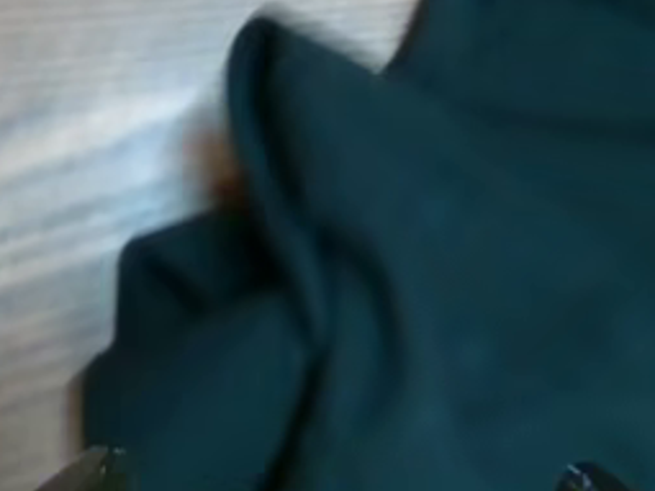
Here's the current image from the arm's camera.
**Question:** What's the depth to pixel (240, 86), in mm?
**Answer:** 206 mm

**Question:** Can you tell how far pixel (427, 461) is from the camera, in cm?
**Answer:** 21.6 cm

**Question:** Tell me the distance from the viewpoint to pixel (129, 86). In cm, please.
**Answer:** 27.1 cm

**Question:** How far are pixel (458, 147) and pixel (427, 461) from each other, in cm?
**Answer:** 8.9 cm

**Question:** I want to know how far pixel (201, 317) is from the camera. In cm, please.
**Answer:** 24.1 cm

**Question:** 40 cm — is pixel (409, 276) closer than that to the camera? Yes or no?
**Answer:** yes

